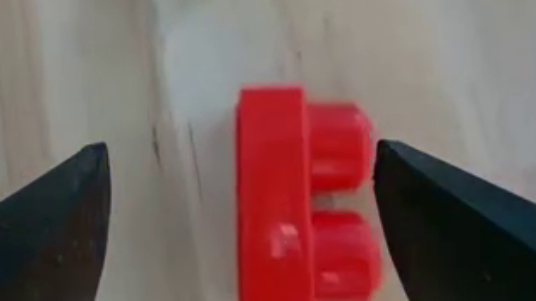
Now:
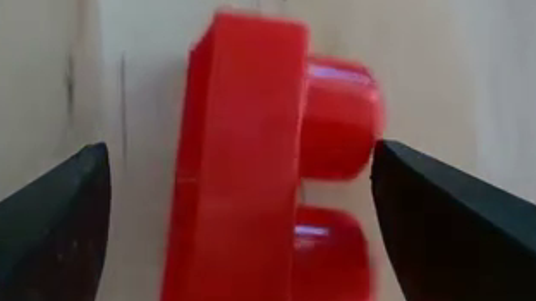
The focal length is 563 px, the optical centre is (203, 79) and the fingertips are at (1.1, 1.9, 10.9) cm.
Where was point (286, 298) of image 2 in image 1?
[310, 275]
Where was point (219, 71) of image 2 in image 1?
[248, 129]
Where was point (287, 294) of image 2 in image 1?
[311, 273]
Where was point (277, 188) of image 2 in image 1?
[296, 204]
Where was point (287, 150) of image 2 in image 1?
[300, 178]
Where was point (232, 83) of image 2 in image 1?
[257, 136]
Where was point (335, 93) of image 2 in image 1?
[334, 129]
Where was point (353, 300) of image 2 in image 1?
[361, 274]
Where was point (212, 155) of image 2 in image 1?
[250, 187]
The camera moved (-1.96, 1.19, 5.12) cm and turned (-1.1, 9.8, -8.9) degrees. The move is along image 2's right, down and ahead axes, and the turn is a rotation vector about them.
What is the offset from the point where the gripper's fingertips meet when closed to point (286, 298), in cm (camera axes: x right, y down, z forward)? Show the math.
Same point in image 1: (310, 275)
Lens distortion: small
With the camera's turn undone = (310, 275) rotated by (1.1, -9.8, 8.9) degrees = (182, 267)
Disparity in x = 182 - 286 = -104 px
Pixels from centre = 182 - 203 = -21 px
Depth = (focal length × move right - pixels from centre × move ahead) / disparity = (563 × (-1.96) - (-21) × 5.12) / (-104) = (-1103.48 - (-107.52)) / (-104) = -995.96 / (-104) = 9.6 cm
Right of the camera = (x - centre x) × depth / focal length = (286 - 203) × 9.6 / 563 = 1.4 cm
Down from the camera = (y - centre y) × depth / focal length = (298 - 79) × 9.6 / 563 = 3.7 cm
Offset = (right, down, depth) - fingertips = (1.4, 3.7, 9.6) - (1.1, 1.9, 10.9) = (0.3, 1.8, -1.3) cm
If I closed now, would that point be between the fingertips? maybe
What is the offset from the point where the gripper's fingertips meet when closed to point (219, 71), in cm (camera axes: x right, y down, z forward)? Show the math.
Same point in image 1: (248, 129)
Lens distortion: small
With the camera's turn undone = (248, 129) rotated by (1.1, -9.8, 8.9) degrees = (144, 117)
Disparity in x = 144 - 219 = -75 px
Pixels from centre = 144 - 203 = -59 px
Depth = (focal length × move right - pixels from centre × move ahead) / disparity = (563 × (-1.96) - (-59) × 5.12) / (-75) = (-1103.48 - (-302.08)) / (-75) = -801.4 / (-75) = 10.7 cm
Right of the camera = (x - centre x) × depth / focal length = (219 - 203) × 10.7 / 563 = 0.3 cm
Down from the camera = (y - centre y) × depth / focal length = (71 - 79) × 10.7 / 563 = -0.2 cm
Offset = (right, down, depth) - fingertips = (0.3, -0.2, 10.7) - (1.1, 1.9, 10.9) = (-0.8, -2.1, -0.2) cm
If I closed now, would that point be between the fingertips? no
